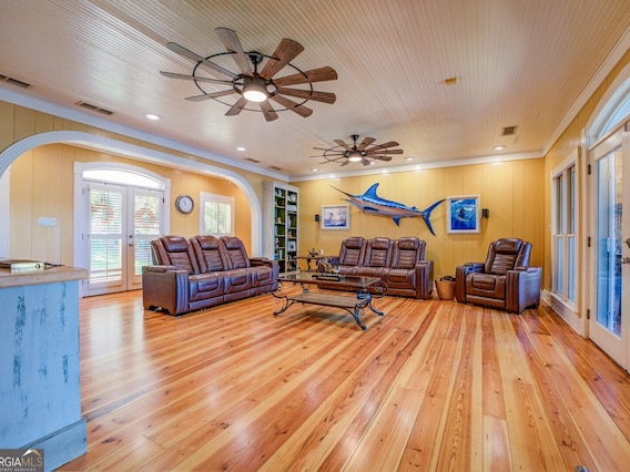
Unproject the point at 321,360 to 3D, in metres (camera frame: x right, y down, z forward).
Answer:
(0.06, 1.11, 2.63)

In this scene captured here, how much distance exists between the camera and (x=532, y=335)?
321 centimetres

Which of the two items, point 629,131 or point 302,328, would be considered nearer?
point 629,131

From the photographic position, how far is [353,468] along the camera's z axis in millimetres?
1390

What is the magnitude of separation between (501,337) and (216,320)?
3431mm

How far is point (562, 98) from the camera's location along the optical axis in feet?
10.9

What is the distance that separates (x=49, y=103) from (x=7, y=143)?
2.31ft

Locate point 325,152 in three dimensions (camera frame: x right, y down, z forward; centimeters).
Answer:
(22, -163, 575)

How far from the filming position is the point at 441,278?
530 cm

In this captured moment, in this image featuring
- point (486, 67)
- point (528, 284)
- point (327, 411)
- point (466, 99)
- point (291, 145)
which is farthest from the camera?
point (291, 145)

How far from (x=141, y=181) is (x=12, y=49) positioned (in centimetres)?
358

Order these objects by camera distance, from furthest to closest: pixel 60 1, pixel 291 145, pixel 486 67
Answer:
1. pixel 291 145
2. pixel 486 67
3. pixel 60 1

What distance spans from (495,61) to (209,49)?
2.63m

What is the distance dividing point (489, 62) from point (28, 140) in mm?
5181

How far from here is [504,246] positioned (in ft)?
16.2

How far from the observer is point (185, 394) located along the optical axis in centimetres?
210

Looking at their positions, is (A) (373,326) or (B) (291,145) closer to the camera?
(A) (373,326)

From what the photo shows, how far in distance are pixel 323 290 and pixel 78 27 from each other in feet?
16.4

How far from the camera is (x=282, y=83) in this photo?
258 centimetres

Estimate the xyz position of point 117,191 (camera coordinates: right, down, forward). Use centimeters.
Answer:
(-376, -86, 585)

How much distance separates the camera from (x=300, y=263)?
7.88 meters

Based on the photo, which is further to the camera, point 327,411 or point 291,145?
point 291,145

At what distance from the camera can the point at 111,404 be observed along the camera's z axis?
1.99 m
